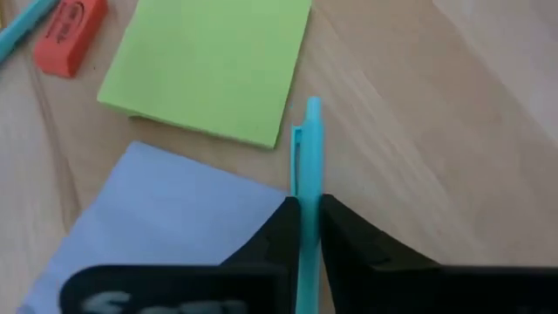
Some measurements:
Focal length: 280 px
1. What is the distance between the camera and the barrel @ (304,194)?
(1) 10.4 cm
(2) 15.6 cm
1
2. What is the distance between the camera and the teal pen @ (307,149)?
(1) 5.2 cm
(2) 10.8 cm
2
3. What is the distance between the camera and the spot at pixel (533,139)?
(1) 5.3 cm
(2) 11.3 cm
2
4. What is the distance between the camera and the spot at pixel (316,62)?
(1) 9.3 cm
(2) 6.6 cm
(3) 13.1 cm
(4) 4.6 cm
3
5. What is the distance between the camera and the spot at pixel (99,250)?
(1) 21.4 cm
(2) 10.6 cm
2
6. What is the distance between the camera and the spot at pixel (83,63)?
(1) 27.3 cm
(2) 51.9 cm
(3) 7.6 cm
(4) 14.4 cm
4
